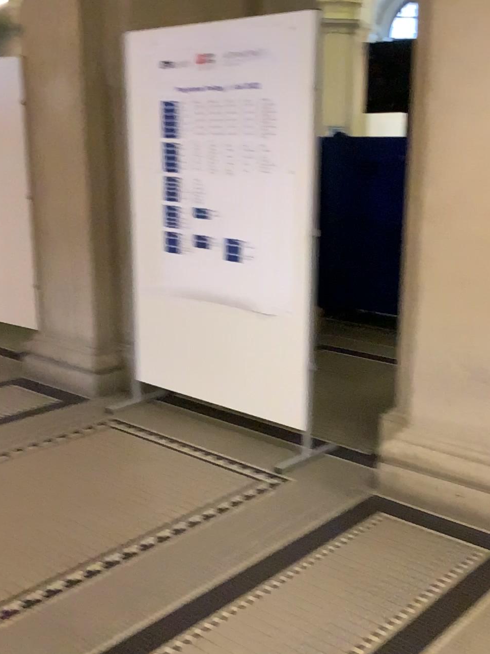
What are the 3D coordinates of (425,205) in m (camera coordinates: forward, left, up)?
(3.14, -0.70, 0.47)

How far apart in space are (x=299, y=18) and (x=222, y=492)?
202 cm

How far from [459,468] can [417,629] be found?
2.75 feet

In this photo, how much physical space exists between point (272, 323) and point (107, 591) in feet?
5.06

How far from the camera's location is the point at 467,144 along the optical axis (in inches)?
117

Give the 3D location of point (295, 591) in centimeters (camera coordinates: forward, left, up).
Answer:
(263, -16, -86)

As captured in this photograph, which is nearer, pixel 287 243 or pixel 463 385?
pixel 463 385

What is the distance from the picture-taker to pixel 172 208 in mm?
4158

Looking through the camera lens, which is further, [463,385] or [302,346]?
[302,346]

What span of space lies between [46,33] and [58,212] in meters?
0.99

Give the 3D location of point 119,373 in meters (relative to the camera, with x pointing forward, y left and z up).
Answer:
(4.89, 0.75, -0.28)

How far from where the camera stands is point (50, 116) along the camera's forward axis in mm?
4674

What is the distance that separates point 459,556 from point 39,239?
316cm

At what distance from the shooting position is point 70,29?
4.47m

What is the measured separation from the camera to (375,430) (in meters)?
4.07

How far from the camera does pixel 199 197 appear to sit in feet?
13.1

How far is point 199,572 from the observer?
276cm

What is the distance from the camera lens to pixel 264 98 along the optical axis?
3602 mm

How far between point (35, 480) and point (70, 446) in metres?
0.43

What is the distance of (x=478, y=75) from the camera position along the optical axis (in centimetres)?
291
